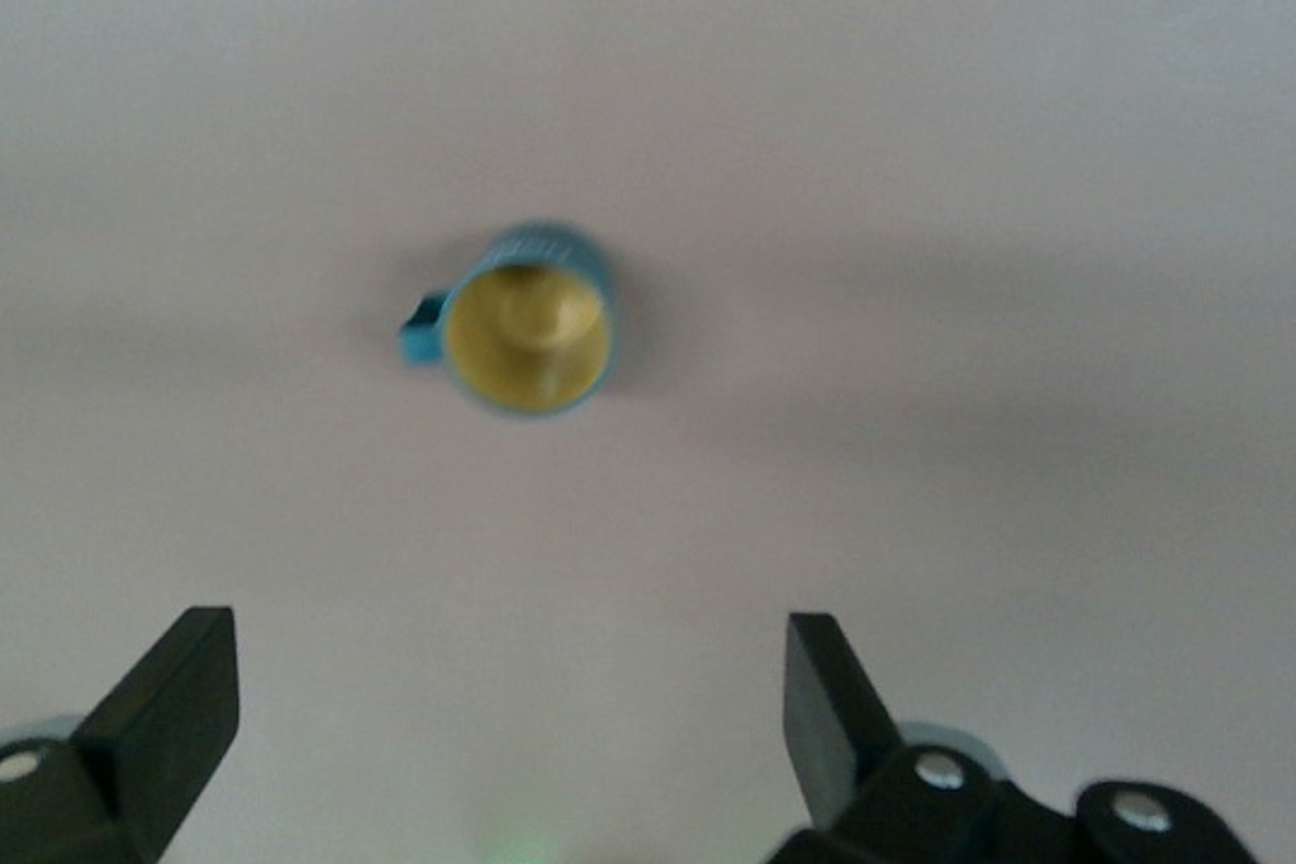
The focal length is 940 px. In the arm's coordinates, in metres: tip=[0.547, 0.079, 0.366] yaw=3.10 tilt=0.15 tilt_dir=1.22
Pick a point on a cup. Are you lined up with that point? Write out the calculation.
Cup: pixel (520, 331)
Going straight down, the gripper lands at: (587, 228)
Error right in the image ~ -0.039 m
Error up in the image ~ -0.057 m
Image right, in the arm's axes = (cos(yaw), sin(yaw)) = (cos(3.10), sin(3.10)) = (-0.999, 0.042)
Image up, in the arm's axes = (-sin(yaw), cos(yaw)) = (-0.042, -0.999)
Move = error right * image right + error up * image up = -0.039 * (-0.999, 0.042) + (-0.057) * (-0.042, -0.999) = (0.041, 0.055) m
Target = tip + move = (0.547, 0.079) + (0.041, 0.055) = (0.588, 0.134) m
Distance to move = sqrt(0.041**2 + 0.055**2) = 0.069 m
Lined up (within 0.02 m)? 0.069 >= 0.02, so no
